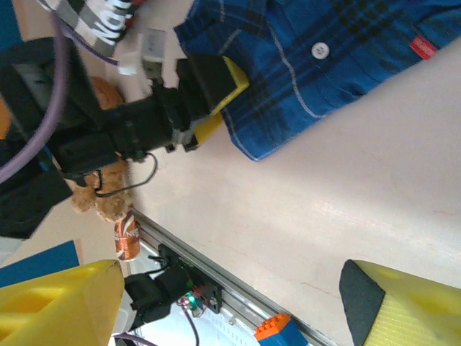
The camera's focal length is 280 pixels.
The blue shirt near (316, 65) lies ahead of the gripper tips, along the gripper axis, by 19.3 cm.
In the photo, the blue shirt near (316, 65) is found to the right of the gripper.
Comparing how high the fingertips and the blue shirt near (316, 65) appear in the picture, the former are lower.
